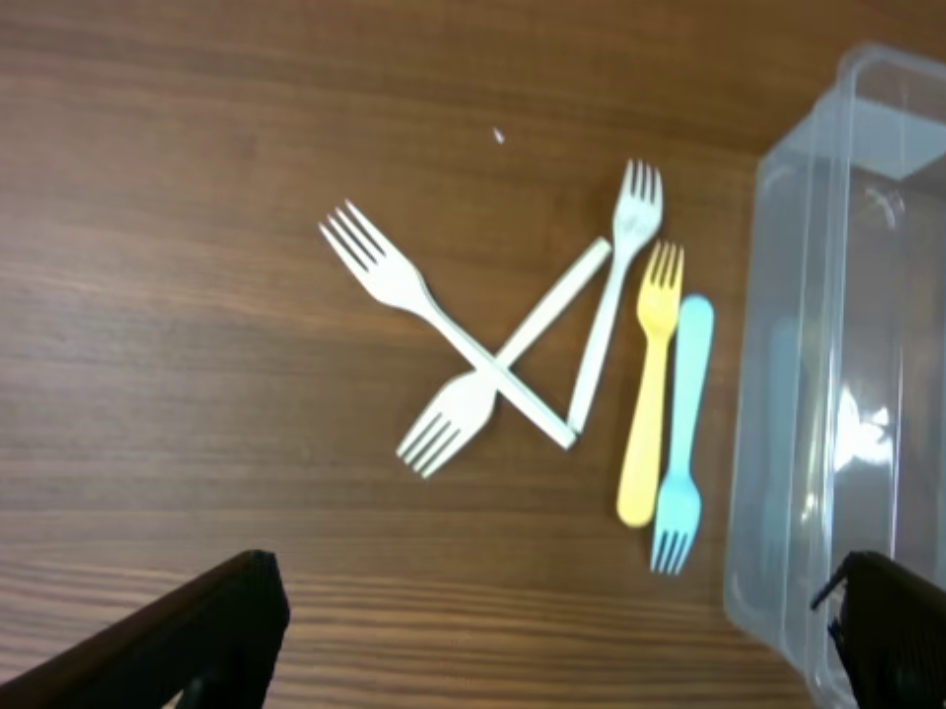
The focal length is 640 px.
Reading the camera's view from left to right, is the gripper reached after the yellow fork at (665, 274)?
no
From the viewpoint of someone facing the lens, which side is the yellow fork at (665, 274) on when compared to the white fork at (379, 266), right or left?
left
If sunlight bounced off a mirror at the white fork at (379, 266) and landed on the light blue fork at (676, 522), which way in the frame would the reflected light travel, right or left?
right
